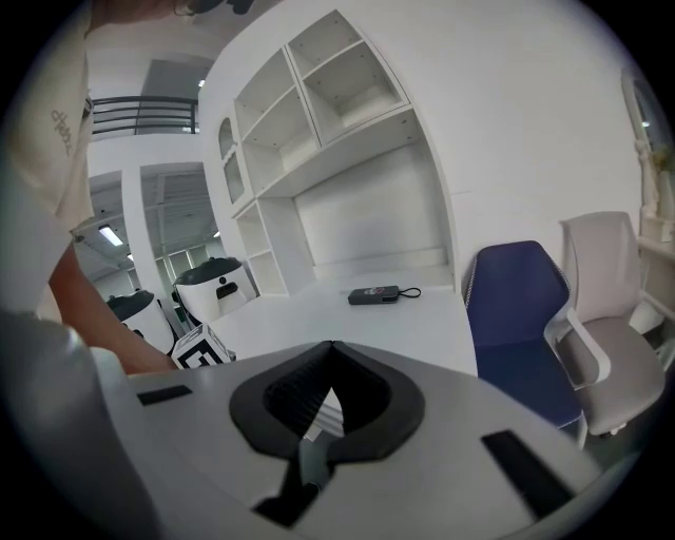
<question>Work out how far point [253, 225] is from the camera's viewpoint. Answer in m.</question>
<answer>0.920 metres.</answer>
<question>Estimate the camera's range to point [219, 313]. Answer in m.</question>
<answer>0.936 metres.</answer>
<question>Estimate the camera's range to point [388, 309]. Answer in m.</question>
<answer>0.424 metres.</answer>
